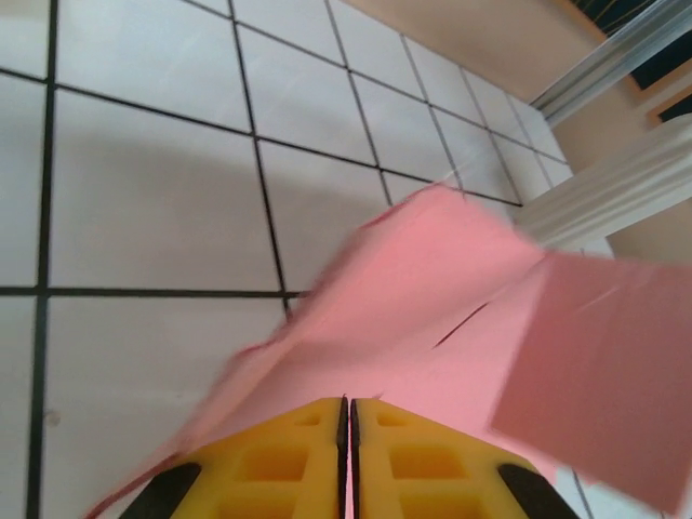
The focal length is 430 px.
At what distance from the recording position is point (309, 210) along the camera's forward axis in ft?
0.822

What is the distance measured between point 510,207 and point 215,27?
301 mm

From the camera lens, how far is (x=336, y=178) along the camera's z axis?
0.279 m

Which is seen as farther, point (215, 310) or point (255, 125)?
point (255, 125)

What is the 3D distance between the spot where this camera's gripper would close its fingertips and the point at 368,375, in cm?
13.1

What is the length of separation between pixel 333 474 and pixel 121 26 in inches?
10.13

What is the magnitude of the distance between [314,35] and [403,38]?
0.147 metres

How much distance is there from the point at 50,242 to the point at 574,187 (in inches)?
14.74

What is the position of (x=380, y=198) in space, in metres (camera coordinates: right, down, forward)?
(0.025, -0.044, 0.296)

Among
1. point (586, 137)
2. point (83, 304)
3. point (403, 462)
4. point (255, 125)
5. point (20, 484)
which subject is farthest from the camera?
point (586, 137)

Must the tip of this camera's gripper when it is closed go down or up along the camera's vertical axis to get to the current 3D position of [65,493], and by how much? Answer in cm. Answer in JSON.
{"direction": "down", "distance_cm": 3.8}

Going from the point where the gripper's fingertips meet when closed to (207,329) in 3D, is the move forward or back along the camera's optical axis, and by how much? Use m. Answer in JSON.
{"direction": "forward", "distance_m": 0.088}

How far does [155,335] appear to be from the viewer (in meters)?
0.168

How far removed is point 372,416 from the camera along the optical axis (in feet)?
0.261

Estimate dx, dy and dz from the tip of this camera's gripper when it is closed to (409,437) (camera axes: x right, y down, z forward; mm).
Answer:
(10, -5, -22)

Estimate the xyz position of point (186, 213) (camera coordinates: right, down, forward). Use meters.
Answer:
(-0.074, -0.023, 0.201)

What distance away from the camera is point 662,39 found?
559 mm

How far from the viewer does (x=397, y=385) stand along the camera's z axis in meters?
0.231

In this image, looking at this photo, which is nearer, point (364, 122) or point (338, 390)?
point (338, 390)

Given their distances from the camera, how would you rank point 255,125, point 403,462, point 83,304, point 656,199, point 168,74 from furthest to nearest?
point 656,199 > point 255,125 > point 168,74 > point 83,304 > point 403,462

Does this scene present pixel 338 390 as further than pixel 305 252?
No

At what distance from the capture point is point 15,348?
0.140 meters

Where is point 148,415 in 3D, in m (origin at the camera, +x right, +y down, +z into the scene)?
(-0.071, 0.056, 0.154)

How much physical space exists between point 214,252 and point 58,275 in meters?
0.063

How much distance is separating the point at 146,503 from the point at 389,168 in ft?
0.955

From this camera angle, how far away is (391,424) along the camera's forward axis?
3.08 inches

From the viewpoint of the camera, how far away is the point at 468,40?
521mm
